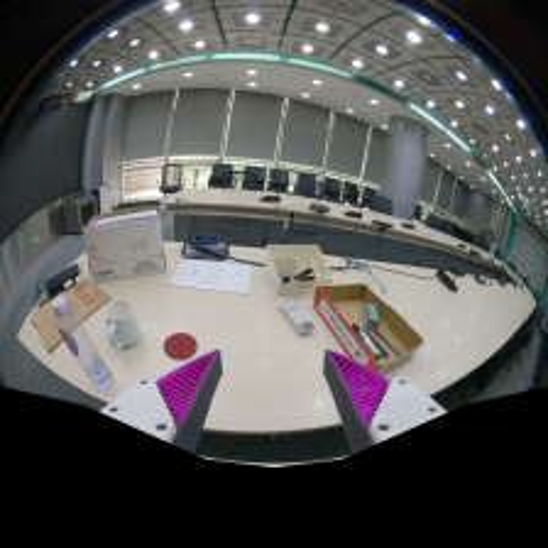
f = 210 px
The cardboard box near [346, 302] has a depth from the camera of 76.0 cm.
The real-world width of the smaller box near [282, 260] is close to 23.8 cm.
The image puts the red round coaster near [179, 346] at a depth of 47.9 cm.
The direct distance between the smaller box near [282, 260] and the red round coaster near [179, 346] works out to 47.5 cm.
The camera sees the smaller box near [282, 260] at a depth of 79.6 cm.
